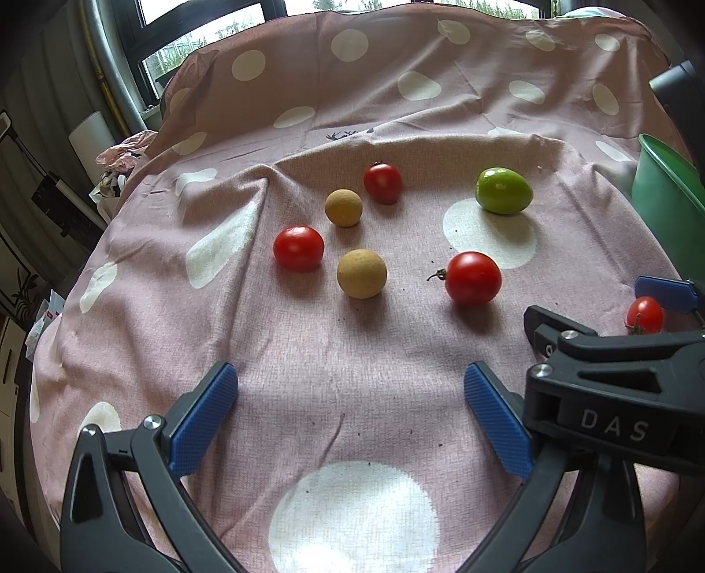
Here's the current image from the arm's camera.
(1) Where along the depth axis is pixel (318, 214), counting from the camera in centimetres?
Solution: 19.3
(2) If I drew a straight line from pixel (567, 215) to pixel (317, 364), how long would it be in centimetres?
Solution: 20.6
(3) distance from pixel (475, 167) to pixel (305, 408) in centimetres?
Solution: 20.8
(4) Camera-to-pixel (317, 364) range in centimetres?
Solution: 12.3
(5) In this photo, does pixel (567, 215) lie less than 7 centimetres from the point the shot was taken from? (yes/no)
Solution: No.
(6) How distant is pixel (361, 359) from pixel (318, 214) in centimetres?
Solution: 11.5
